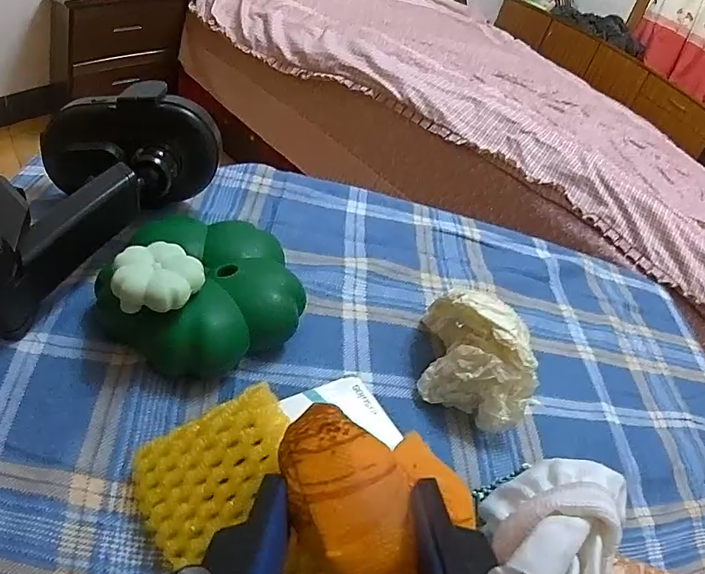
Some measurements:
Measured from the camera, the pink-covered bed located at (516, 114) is thirty-six inches away.
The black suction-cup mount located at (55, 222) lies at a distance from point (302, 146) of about forty-one inches.
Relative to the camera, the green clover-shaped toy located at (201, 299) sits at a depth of seven inches.
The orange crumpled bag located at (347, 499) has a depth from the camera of four inches.
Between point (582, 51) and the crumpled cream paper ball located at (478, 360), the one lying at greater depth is point (582, 51).
